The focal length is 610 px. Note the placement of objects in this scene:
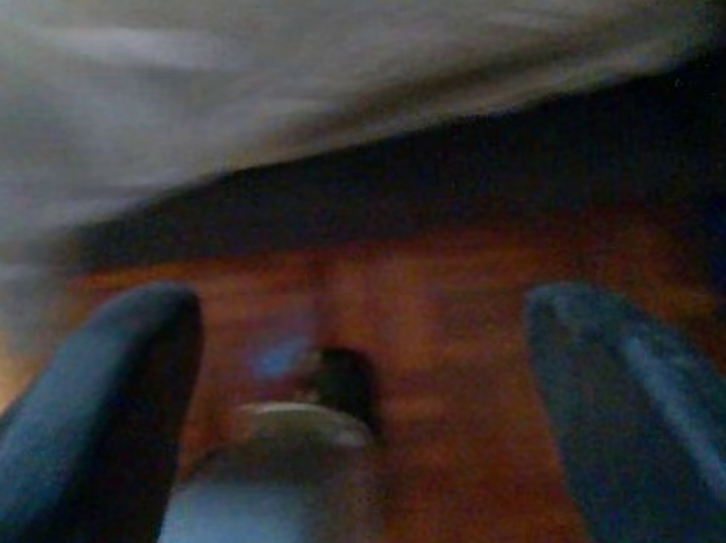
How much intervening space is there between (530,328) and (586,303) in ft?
0.051

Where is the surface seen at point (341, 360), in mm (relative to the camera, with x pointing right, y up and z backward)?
(-24, -95, -645)

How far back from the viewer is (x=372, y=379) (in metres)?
0.657

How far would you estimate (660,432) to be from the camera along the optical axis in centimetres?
6.5

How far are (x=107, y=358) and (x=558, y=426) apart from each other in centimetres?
6.5

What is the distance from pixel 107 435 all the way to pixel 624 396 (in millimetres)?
58

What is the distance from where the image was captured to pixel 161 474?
0.259 ft

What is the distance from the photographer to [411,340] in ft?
2.162

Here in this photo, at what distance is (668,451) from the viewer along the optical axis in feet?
0.210

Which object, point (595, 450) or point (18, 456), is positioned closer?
point (18, 456)

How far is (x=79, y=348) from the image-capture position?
7.0cm

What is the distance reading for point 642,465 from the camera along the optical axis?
6.9 cm

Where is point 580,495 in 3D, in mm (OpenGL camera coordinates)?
(31, -32, -86)

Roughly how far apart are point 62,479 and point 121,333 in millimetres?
21

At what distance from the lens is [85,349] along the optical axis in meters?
0.069

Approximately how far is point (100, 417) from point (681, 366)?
63 millimetres

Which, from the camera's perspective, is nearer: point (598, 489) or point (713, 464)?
point (713, 464)

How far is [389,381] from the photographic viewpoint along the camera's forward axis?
2.159ft

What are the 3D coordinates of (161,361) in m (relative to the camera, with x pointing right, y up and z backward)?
(-0.026, -0.012, -0.077)
